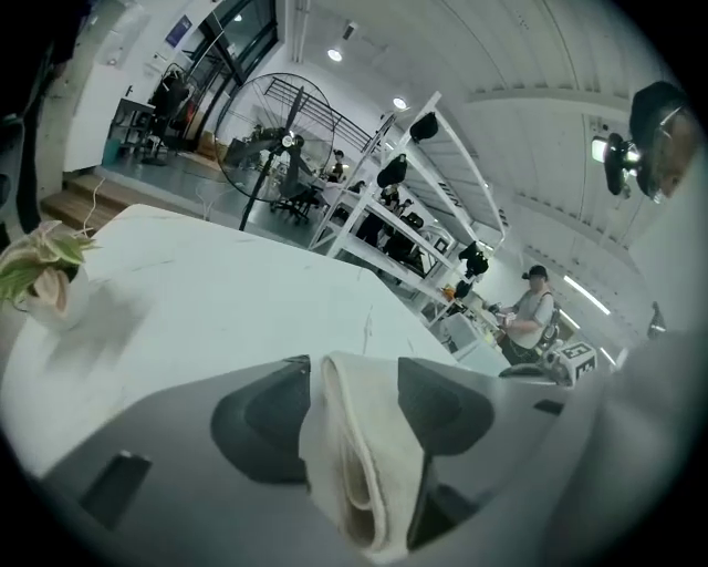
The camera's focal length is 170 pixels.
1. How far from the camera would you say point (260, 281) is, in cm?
Estimated at 23.8 cm.
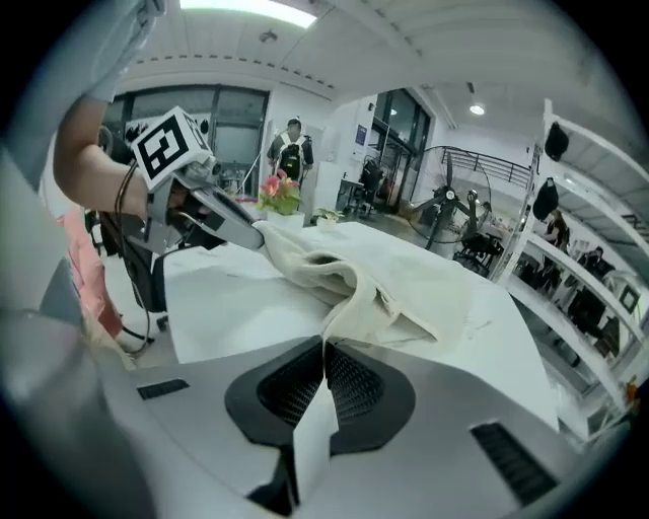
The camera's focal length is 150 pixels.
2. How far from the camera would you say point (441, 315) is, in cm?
Estimated at 21.8 cm.
